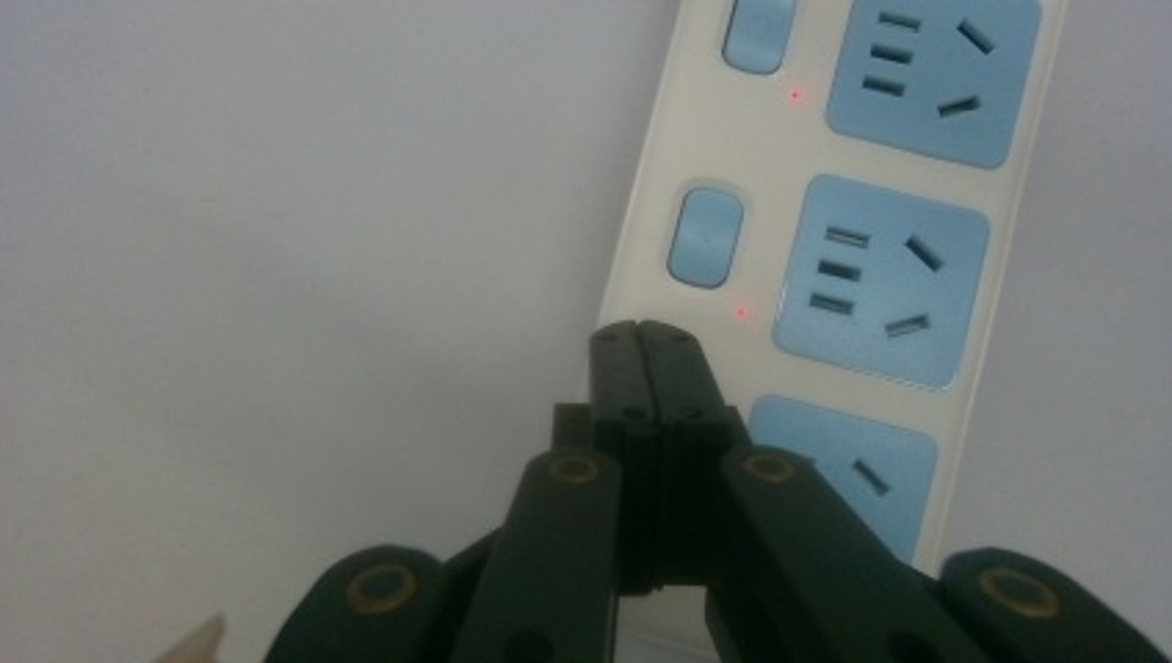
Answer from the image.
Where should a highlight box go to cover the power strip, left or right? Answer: right
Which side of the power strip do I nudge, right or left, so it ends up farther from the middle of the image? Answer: left
